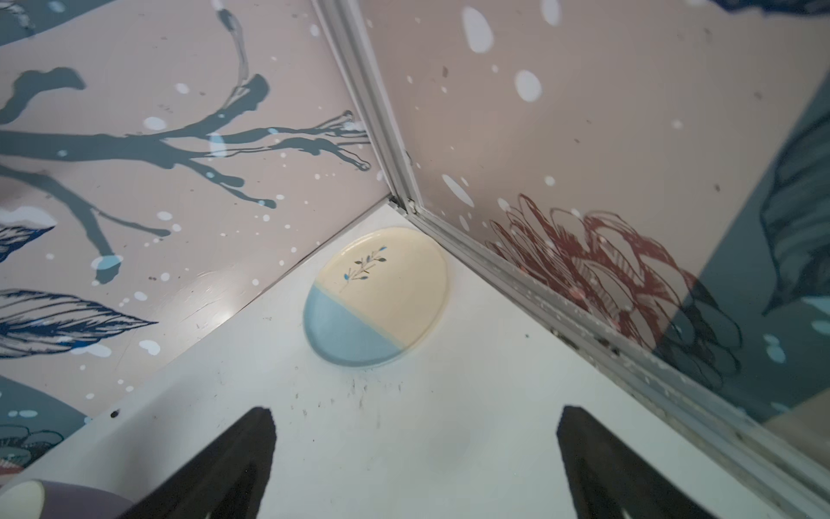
how far away is the plate from the camera in this shot
Tell me briefly.
The plate sits about 0.391 m away.
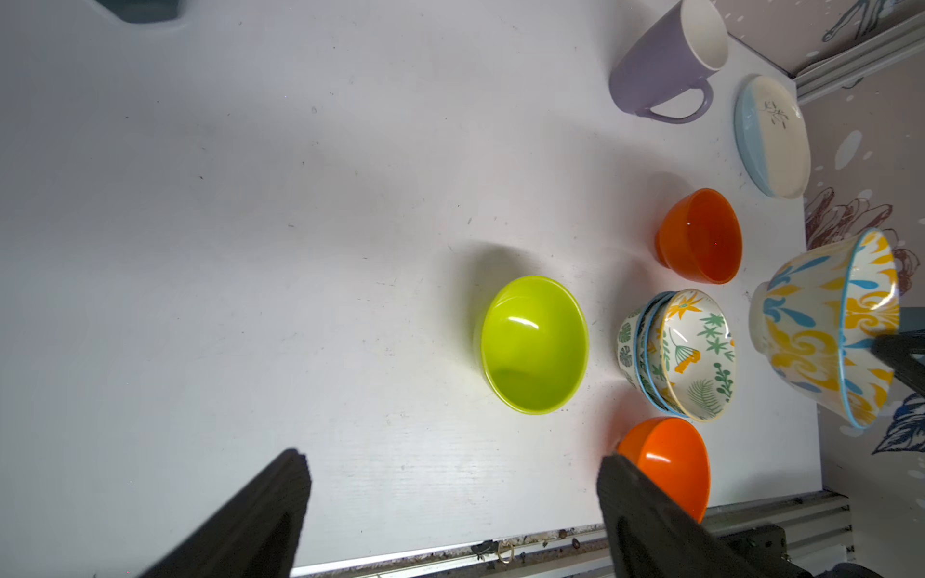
how far away is the lime bowl from the camera in this shot
Tell me briefly.
The lime bowl sits about 0.325 m away.
